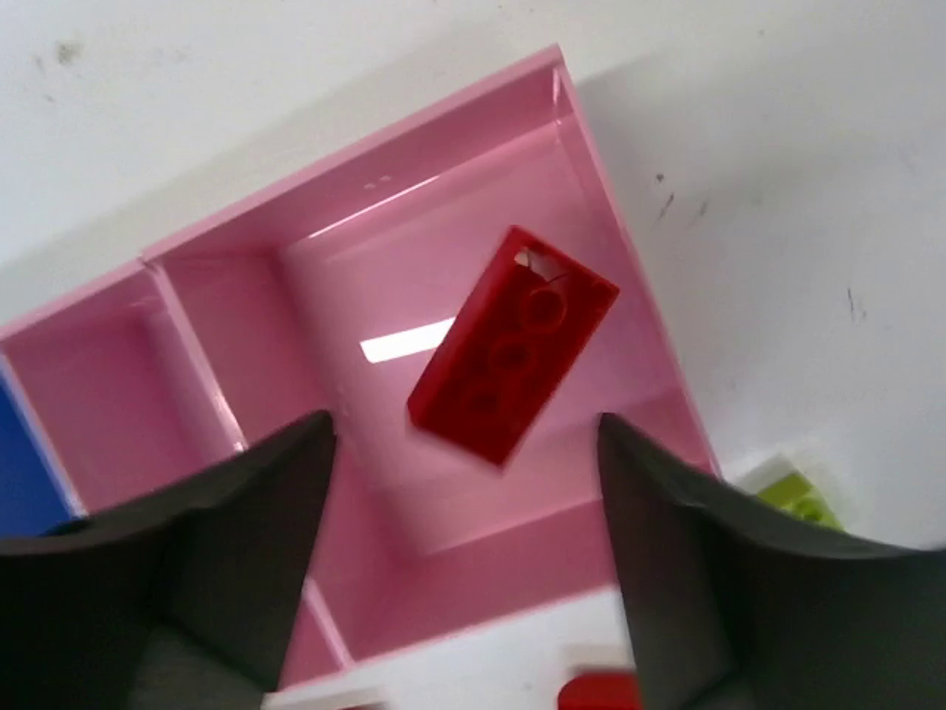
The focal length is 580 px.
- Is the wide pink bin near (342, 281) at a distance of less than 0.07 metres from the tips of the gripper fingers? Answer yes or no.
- no
